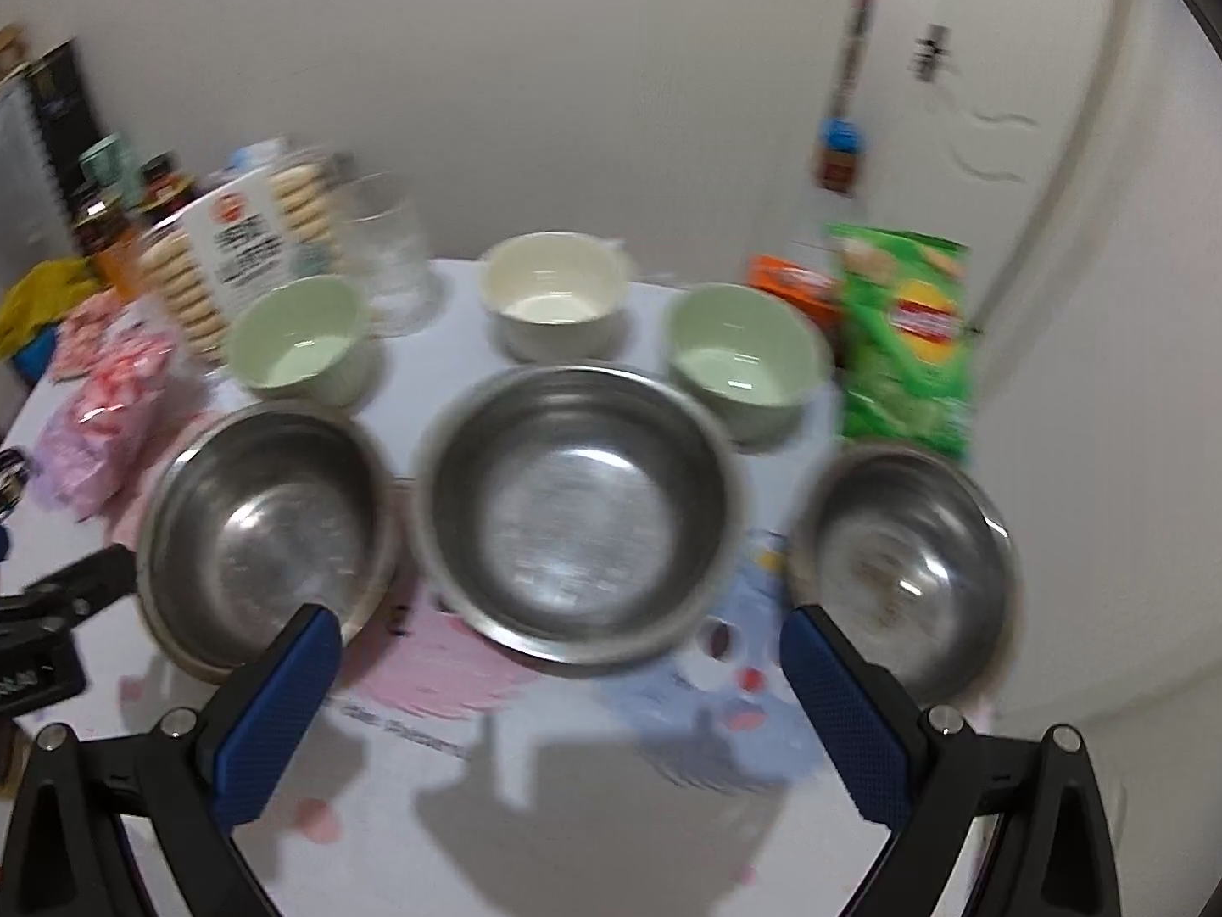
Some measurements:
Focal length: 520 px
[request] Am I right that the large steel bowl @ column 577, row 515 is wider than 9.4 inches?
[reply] No.
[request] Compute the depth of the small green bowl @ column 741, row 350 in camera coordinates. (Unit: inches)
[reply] 15.2 inches.
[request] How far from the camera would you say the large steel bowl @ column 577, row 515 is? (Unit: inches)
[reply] 12.7 inches.
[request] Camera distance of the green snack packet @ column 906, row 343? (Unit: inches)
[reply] 11.7 inches.
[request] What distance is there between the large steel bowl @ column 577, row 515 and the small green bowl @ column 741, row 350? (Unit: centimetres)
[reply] 19.0 centimetres.
